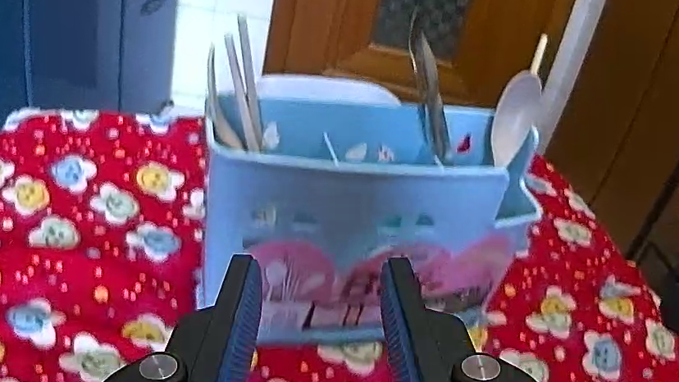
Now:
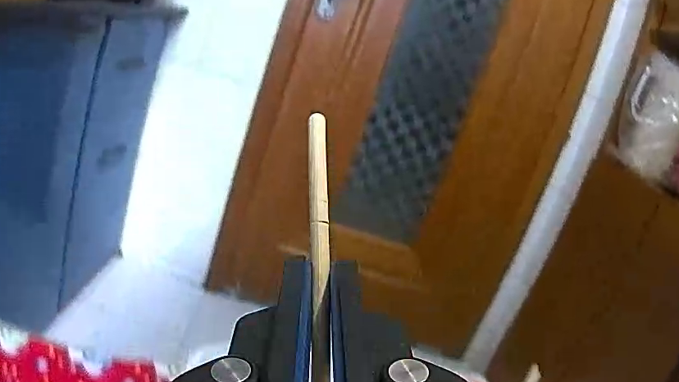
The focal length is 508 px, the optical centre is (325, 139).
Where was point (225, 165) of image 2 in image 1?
[263, 1]
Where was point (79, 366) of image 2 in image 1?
[146, 127]
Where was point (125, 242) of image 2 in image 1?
[174, 88]
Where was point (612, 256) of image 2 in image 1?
[642, 58]
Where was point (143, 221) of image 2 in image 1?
[190, 68]
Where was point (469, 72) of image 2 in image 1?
out of view
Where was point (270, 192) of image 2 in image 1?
[309, 21]
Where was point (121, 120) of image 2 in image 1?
out of view
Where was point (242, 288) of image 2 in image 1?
hidden
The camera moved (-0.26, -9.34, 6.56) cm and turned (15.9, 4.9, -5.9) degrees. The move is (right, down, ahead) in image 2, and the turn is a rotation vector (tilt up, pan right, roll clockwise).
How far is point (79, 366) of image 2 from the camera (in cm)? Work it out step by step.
Same point in image 1: (146, 127)
Lens distortion: too large to triangulate
Estimated depth ≈ 35.1 cm
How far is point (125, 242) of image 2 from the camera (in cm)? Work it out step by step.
Same point in image 1: (174, 88)
Lens distortion: too large to triangulate
Estimated depth ≈ 149.0 cm
